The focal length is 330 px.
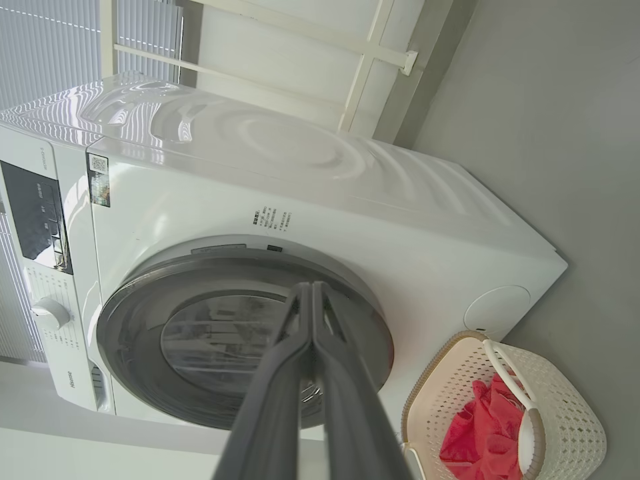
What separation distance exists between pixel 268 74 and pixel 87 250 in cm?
99.5

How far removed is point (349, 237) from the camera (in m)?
0.443

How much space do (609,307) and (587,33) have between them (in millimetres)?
511

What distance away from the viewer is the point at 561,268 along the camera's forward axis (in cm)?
51.8

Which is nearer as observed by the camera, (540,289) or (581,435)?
(581,435)

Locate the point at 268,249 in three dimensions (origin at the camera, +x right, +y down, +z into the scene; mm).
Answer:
(-69, 13, 427)

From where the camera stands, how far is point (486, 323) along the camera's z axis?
0.513m

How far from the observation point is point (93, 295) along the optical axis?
1.564 ft

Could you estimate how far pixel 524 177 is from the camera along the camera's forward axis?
2.427 ft

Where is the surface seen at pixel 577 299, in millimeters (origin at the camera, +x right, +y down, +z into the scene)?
(415, 97, 541)

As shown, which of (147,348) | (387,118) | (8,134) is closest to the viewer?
(8,134)

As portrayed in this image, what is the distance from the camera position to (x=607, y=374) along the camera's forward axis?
46.2 cm

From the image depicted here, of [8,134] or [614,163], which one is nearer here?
[8,134]

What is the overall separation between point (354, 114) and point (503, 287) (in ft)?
3.218

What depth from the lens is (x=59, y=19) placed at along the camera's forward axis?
1057 millimetres

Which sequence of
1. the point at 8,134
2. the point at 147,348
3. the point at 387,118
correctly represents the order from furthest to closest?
1. the point at 387,118
2. the point at 147,348
3. the point at 8,134

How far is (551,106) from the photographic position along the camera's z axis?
0.711 meters

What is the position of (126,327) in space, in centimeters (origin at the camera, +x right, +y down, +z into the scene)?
(-27.8, 12.4, 44.2)

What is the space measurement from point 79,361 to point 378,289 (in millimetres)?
544

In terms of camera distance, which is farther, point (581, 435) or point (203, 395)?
point (203, 395)

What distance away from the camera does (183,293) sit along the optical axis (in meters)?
0.424

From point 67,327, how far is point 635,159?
0.930 meters

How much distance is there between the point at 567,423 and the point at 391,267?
0.915ft
